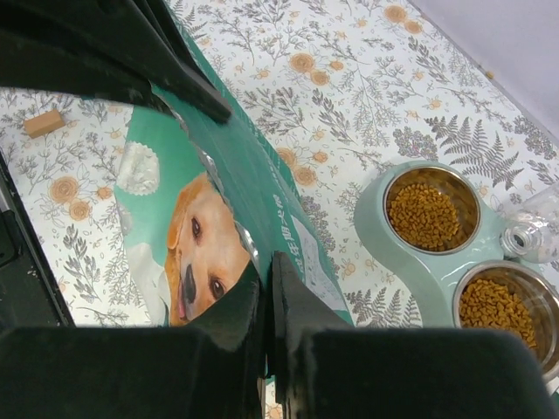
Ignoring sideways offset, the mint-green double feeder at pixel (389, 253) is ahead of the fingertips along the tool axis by 180 mm.
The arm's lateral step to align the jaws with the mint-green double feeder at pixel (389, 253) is 144 mm right.
